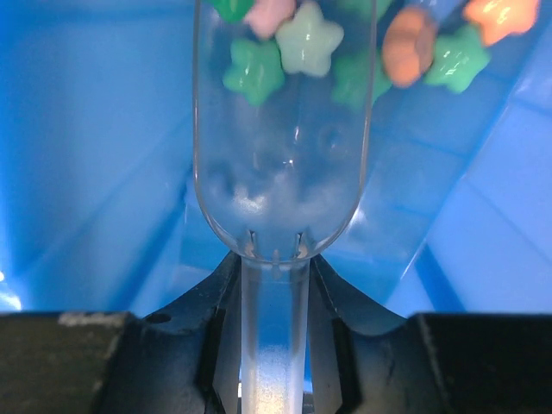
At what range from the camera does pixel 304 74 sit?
11.8cm

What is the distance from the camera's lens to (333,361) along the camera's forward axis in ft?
0.218

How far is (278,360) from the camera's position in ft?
0.378

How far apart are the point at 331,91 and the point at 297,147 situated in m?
0.025

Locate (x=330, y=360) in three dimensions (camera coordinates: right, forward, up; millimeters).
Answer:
(11, 69, -31)

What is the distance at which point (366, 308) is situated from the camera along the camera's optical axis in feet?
0.269

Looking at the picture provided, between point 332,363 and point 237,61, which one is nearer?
point 332,363

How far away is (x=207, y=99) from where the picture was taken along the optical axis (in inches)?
4.69

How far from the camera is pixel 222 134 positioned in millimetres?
119

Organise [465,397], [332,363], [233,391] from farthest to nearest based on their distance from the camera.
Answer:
1. [233,391]
2. [332,363]
3. [465,397]

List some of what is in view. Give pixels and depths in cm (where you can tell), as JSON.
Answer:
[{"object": "candies", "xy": [309, 39], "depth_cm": 11.4}, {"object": "clear plastic scoop", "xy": [280, 172]}, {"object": "blue bin", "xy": [95, 172]}]

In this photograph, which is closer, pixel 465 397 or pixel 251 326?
pixel 465 397

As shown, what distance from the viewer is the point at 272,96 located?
0.118 metres

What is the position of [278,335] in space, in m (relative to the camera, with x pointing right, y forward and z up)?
(0.000, 0.115, -0.042)

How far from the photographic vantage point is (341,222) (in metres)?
0.122

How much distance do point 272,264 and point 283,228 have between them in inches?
0.49

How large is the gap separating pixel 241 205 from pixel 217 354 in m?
0.052

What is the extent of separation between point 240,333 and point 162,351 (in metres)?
0.077
